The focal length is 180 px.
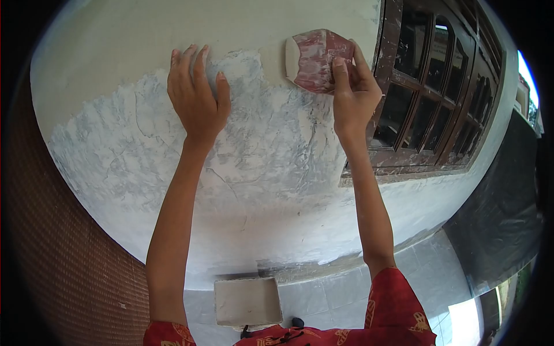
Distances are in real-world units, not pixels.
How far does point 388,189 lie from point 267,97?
1.632 ft

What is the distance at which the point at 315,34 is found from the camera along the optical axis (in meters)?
0.177

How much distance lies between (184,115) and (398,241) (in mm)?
1470

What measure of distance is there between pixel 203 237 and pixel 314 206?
1.284 feet

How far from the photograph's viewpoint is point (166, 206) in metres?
0.227

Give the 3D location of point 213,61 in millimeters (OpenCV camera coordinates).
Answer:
(-95, -175, 214)

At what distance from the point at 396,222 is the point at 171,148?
1.001m

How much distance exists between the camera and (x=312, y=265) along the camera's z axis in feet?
3.173

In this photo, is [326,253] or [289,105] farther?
[326,253]

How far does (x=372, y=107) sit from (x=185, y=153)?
0.288m

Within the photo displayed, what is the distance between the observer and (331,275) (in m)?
1.343

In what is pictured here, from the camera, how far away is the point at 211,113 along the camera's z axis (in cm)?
24.0

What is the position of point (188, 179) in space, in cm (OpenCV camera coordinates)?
(-13.4, 0.4, 24.7)

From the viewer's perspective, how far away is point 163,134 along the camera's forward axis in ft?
0.918

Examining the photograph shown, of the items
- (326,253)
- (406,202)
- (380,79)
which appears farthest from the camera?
(326,253)

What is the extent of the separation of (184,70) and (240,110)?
0.406 ft

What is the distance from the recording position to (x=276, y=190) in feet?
1.419

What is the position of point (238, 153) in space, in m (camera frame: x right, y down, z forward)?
(-0.075, -0.048, 0.342)

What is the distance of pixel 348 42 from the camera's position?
17.4cm

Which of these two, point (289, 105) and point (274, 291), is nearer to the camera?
point (289, 105)

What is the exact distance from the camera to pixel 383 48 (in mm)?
244

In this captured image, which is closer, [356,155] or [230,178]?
[356,155]

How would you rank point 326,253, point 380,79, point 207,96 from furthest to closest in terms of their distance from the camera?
point 326,253 → point 380,79 → point 207,96
